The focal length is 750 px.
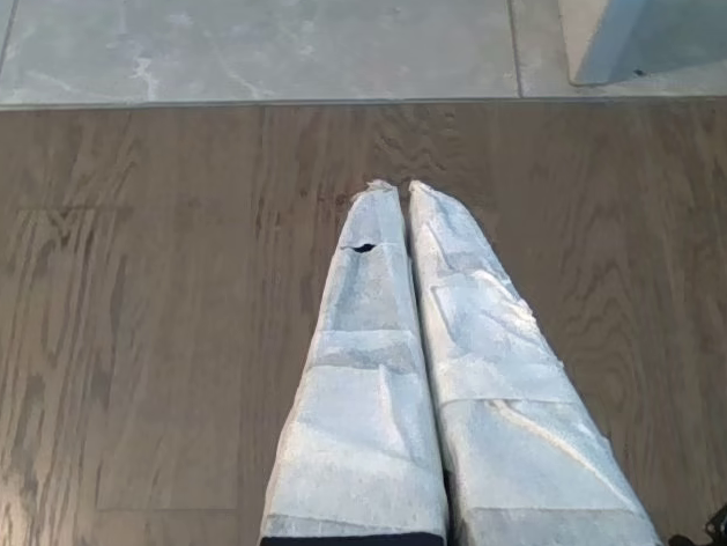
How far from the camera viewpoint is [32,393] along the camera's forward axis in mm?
730

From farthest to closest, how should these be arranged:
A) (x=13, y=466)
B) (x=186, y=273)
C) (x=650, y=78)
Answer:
1. (x=650, y=78)
2. (x=186, y=273)
3. (x=13, y=466)

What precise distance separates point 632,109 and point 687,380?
12.42 inches

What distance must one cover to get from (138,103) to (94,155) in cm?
8.2

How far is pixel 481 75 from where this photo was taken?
34.88 inches

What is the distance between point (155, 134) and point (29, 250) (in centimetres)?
18.9

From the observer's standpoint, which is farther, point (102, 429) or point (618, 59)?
point (618, 59)

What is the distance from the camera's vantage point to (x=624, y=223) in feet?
2.67

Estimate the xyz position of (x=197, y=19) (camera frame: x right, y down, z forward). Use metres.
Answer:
(-0.207, -0.316, 0.919)

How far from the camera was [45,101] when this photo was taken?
86.4 centimetres

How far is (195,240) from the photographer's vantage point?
798 millimetres

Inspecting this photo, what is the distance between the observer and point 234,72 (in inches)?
34.90

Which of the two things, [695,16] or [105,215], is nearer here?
[105,215]

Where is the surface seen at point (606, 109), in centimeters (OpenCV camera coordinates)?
(27.8, -18.9, 86.8)

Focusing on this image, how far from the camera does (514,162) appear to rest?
84.1 centimetres

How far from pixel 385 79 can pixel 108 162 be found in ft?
1.09

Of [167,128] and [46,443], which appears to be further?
[167,128]

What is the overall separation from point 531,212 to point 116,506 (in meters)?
0.51

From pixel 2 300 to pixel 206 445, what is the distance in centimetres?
26.7

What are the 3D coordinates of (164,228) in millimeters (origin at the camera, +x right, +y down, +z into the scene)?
(-215, -48, 804)

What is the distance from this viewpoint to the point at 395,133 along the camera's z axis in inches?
33.65

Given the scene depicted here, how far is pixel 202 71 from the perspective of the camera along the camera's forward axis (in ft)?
2.91

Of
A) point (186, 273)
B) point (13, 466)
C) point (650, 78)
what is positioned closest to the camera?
point (13, 466)
